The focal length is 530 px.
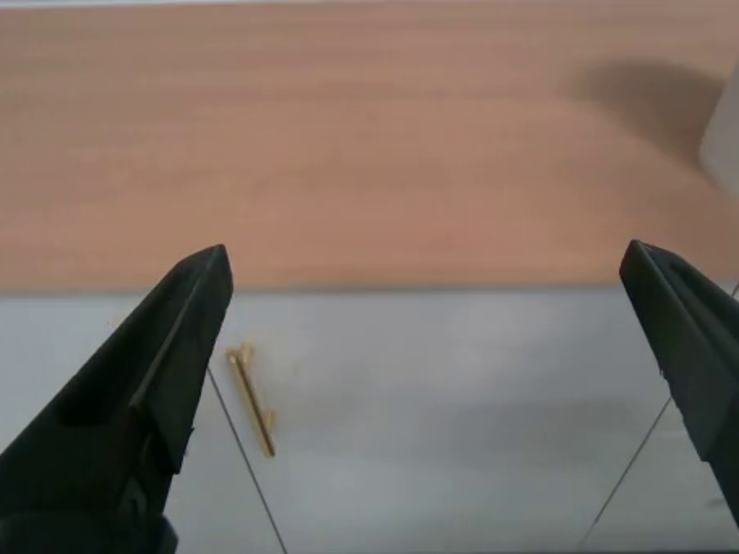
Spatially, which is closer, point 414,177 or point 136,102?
point 414,177

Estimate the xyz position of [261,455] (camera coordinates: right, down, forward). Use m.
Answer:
(-0.101, 0.169, 0.491)

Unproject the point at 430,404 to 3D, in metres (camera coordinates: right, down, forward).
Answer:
(0.049, 0.104, 0.422)

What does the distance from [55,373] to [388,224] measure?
273 millimetres

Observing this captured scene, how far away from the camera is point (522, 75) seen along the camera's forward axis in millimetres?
527

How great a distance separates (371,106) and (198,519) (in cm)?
51.4

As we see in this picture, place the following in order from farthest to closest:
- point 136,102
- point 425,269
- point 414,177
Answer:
point 136,102, point 414,177, point 425,269

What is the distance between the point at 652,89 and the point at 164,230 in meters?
0.46

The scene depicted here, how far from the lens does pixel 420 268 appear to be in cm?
32.1

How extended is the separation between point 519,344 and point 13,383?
380 mm

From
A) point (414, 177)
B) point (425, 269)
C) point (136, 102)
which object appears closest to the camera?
point (425, 269)

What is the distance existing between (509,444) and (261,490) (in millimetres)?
266

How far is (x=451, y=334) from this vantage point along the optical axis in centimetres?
35.3

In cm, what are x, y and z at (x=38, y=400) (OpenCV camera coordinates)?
(-26.5, 9.9, 42.1)

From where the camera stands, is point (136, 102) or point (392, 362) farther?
point (136, 102)

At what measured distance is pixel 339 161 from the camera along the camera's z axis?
1.363ft

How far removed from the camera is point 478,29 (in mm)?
627

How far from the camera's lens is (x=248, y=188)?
392 mm

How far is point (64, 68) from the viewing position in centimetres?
58.5

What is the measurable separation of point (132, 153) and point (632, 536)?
787 millimetres

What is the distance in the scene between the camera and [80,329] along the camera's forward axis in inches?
13.88

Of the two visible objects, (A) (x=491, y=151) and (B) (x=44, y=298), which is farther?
(A) (x=491, y=151)

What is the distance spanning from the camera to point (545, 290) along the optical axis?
0.32 metres
